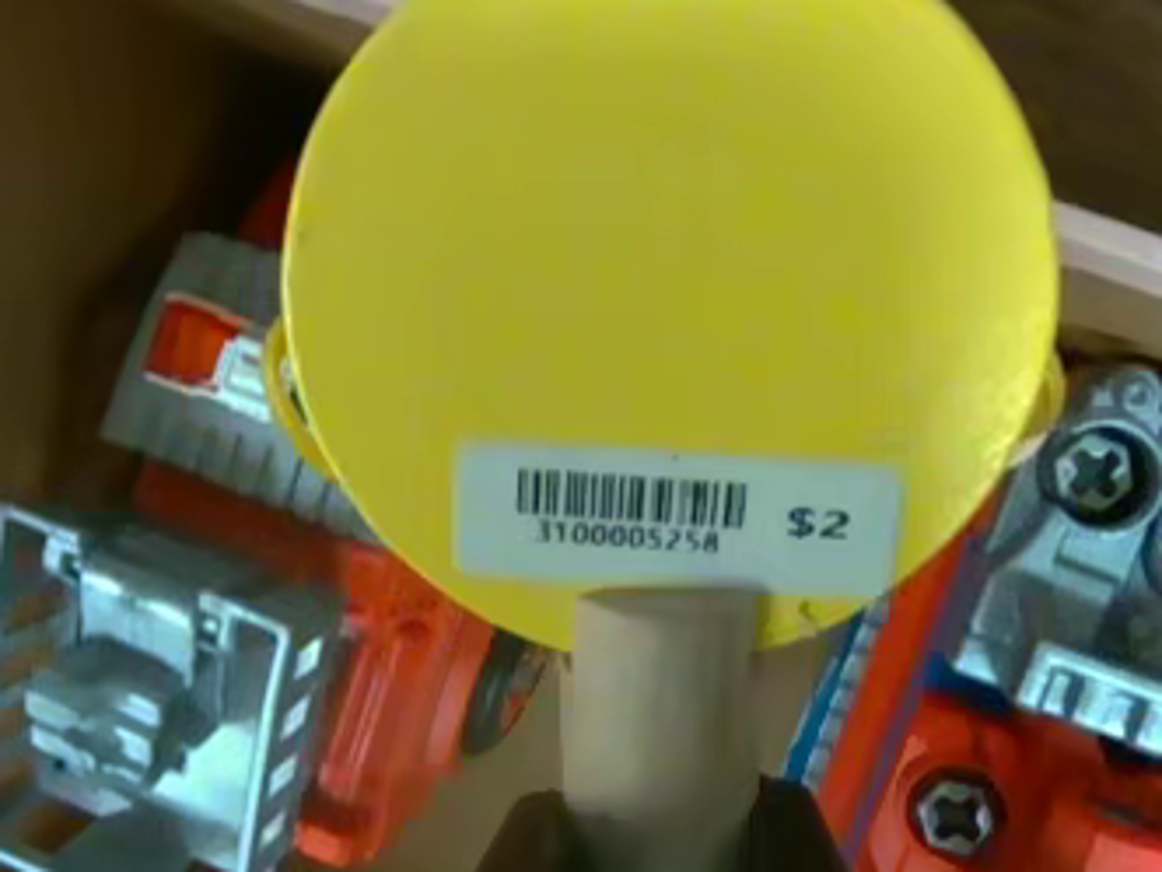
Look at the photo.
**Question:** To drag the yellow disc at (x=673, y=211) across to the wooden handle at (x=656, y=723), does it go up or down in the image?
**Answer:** down

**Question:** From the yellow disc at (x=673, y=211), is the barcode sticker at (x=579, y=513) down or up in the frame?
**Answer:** down

